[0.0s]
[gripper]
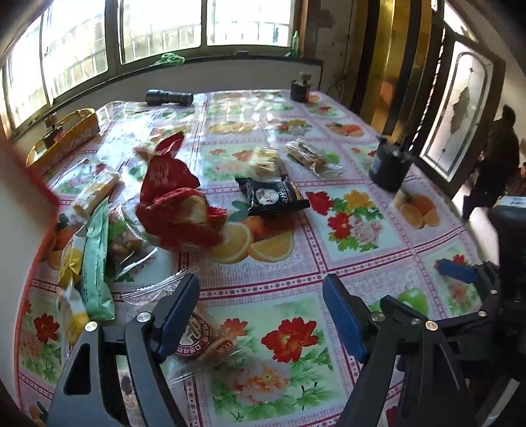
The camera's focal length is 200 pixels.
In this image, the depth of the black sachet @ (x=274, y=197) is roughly 0.201 meters.
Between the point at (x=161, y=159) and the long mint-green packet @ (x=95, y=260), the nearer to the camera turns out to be the long mint-green packet @ (x=95, y=260).
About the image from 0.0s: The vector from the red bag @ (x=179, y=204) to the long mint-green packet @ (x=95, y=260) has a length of 0.094 meters.
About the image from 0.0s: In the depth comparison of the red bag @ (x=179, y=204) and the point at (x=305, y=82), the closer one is the red bag @ (x=179, y=204).
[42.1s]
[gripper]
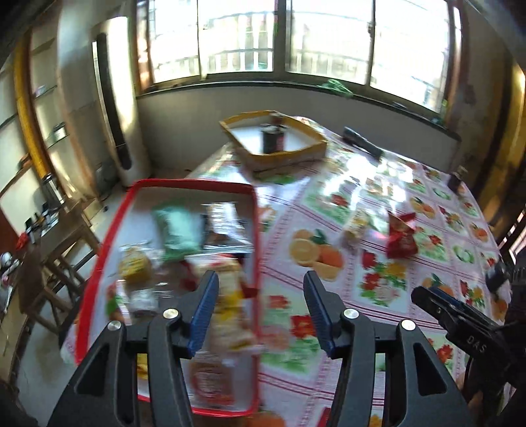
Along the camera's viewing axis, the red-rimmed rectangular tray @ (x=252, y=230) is 0.269 meters out.
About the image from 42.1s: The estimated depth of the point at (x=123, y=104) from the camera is 1.179 meters.
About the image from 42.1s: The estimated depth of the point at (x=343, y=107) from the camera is 1.044 meters.
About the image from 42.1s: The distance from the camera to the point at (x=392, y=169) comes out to 0.500 meters.
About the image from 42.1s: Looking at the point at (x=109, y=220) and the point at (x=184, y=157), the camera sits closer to the point at (x=109, y=220).
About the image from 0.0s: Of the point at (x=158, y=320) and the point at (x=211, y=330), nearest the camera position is the point at (x=158, y=320).
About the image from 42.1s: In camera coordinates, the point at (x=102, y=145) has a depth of 1.446 meters.
